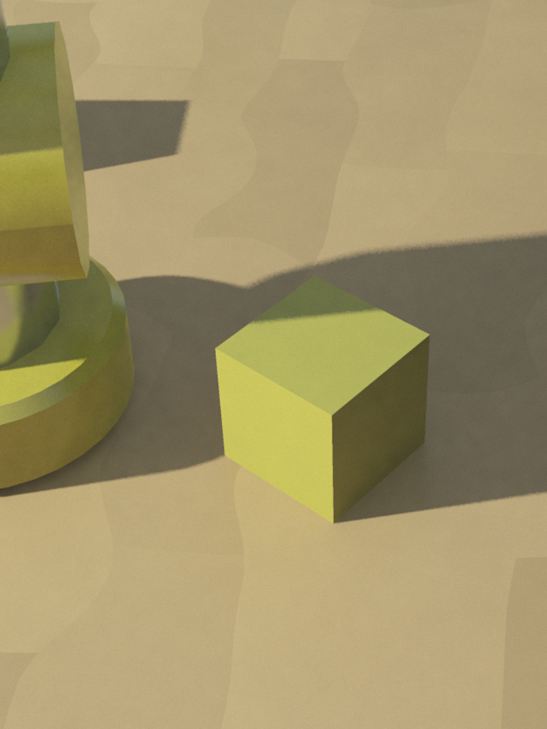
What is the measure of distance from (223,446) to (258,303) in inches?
2.99

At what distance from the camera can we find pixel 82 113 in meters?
0.621

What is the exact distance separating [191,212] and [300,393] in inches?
6.82

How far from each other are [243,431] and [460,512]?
0.073 metres

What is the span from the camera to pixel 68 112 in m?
0.417

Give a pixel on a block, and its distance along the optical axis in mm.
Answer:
(323, 396), 405 mm

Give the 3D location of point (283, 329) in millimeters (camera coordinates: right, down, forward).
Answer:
(3, -11, 429)

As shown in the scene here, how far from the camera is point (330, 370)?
0.414 m

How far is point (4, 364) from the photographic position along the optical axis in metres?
0.439

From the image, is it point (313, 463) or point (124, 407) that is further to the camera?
point (124, 407)

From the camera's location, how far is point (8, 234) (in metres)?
0.392

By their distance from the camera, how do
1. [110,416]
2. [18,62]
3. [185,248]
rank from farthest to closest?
[185,248] > [110,416] > [18,62]

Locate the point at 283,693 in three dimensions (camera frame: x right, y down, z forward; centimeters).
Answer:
(0.3, 9.2, 38.4)

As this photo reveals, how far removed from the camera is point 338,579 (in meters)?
0.413

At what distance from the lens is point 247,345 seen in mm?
424

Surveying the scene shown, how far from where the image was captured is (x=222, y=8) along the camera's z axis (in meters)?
0.692

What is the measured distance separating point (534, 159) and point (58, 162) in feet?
0.856

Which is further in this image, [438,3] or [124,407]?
[438,3]
